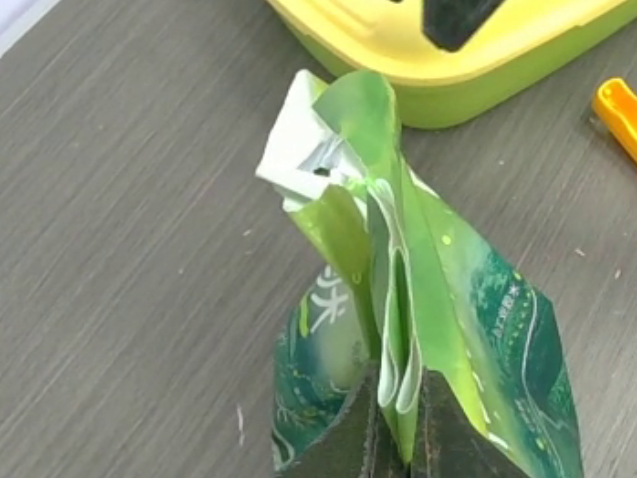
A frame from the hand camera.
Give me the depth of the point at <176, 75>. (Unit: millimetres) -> 557 mm.
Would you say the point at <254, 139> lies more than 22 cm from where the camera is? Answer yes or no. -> Yes.
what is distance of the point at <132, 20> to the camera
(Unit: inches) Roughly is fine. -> 23 in.
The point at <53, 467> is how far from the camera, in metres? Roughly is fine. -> 0.43 m.
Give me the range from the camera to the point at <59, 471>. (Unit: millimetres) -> 424 mm.
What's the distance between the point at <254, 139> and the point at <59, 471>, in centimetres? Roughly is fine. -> 25 cm.
